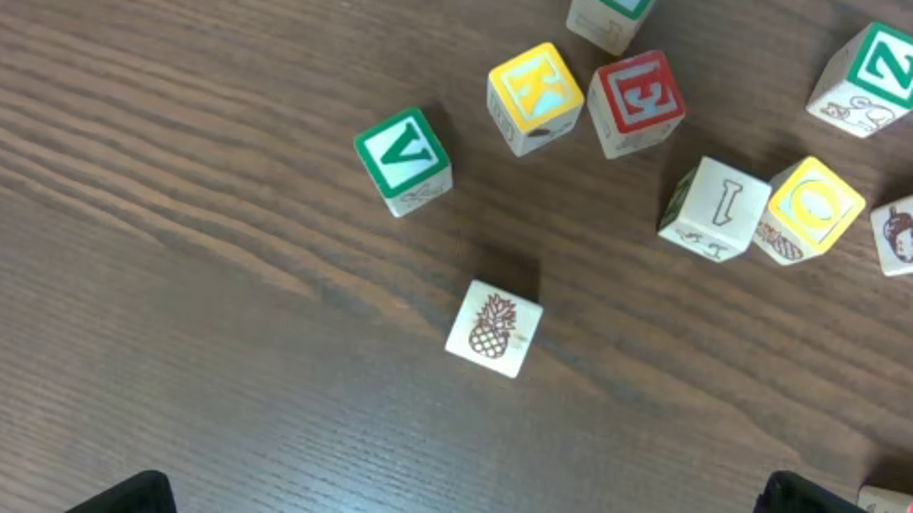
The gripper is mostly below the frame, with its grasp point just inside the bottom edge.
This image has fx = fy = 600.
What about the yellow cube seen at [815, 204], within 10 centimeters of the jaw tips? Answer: No
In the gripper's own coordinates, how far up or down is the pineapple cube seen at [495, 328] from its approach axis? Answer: Down 4.2 centimeters
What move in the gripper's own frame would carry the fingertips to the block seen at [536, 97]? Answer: Right 3.1 centimeters, up 3.7 centimeters and forward 18.3 centimeters
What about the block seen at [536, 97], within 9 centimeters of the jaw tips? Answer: No
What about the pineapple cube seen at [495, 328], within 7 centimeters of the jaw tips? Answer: No
